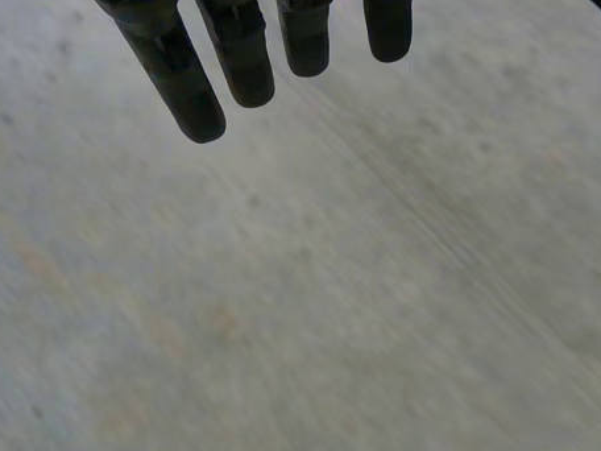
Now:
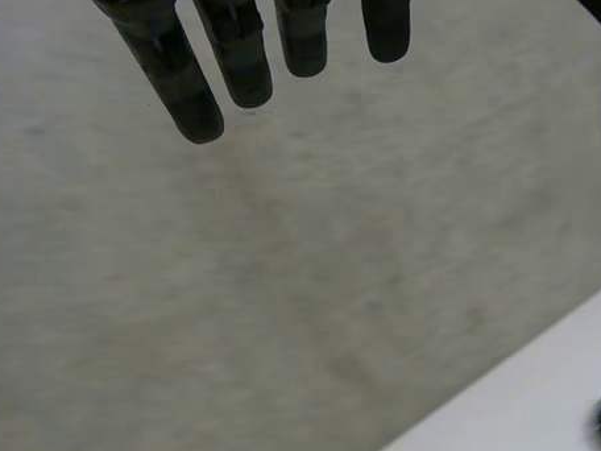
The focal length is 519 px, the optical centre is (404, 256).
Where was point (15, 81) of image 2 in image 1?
[233, 173]
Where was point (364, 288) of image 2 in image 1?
[595, 270]
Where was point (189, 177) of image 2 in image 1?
[398, 211]
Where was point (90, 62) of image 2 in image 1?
[284, 135]
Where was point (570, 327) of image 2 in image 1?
out of view
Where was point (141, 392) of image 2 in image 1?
[420, 425]
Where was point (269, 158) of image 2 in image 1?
[463, 170]
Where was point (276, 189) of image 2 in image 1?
[479, 197]
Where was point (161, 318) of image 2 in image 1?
[415, 351]
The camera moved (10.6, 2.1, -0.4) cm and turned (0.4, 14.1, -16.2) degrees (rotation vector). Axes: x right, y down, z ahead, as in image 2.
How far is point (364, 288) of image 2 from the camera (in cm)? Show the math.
In image 1: (595, 270)
Lens distortion: small
With the camera's turn undone = (595, 270) rotated by (-0.4, -14.1, 16.2) degrees = (450, 305)
Shift in x = 450 - 364 = 86 px
Pixels from centre = 450 - 404 = 46 px
Depth = (focal length * move right - pixels from centre * move ahead) / shift = (519 * 10.6 - 46 * (-0.4)) / 86 = (5501.4 - (-18.4)) / 86 = 5519.8 / 86 = 64.2 cm
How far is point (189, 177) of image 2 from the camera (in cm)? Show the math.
In image 1: (398, 211)
Lens distortion: small
With the camera's turn undone = (398, 211) rotated by (-0.4, -14.1, 16.2) degrees = (282, 195)
Shift in x = 282 - 189 = 93 px
Pixels from centre = 282 - 404 = -122 px
Depth = (focal length * move right - pixels from centre * move ahead) / shift = (519 * 10.6 - (-122) * (-0.4)) / 93 = (5501.4 - 48.8) / 93 = 5452.6 / 93 = 58.6 cm
